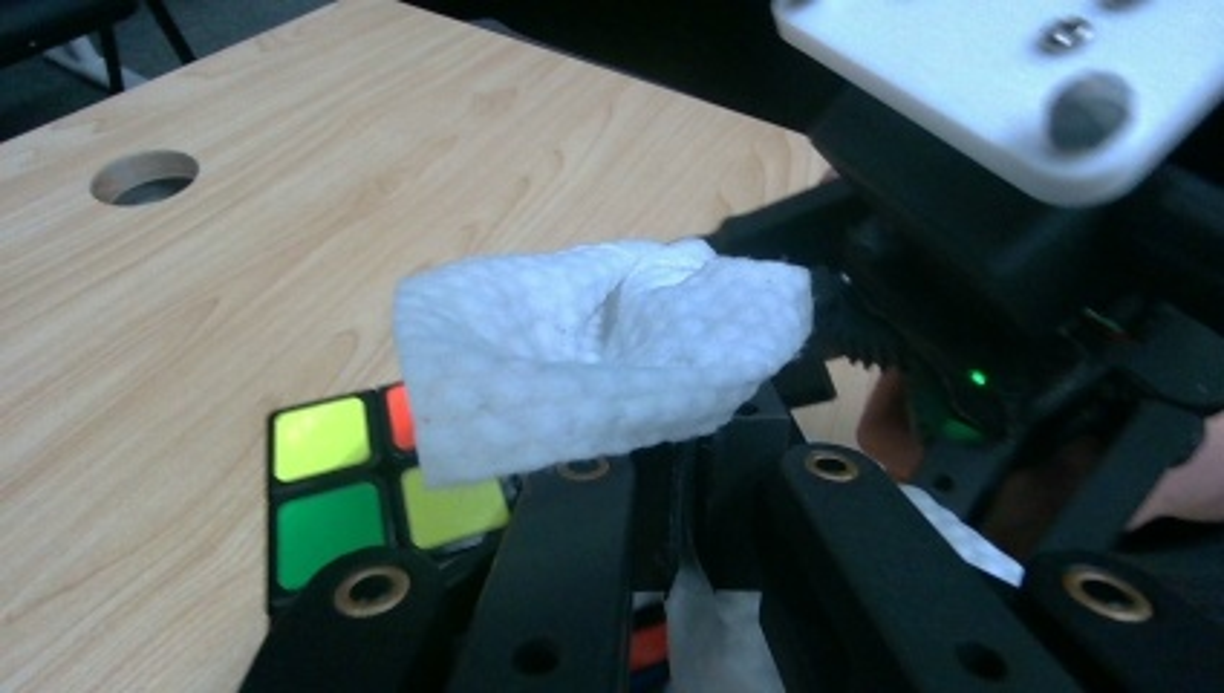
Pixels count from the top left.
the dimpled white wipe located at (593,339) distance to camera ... 3.7 inches
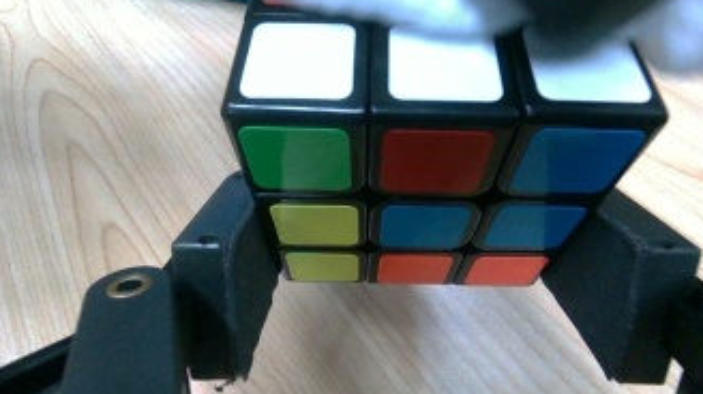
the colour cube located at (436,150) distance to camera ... 2.4 inches
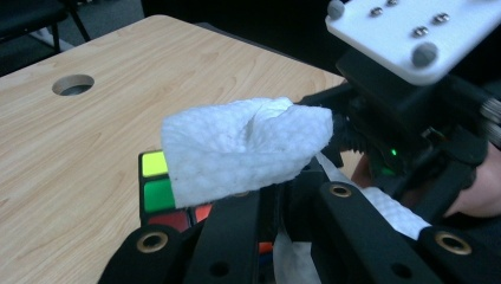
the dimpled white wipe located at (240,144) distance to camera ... 3.6 inches
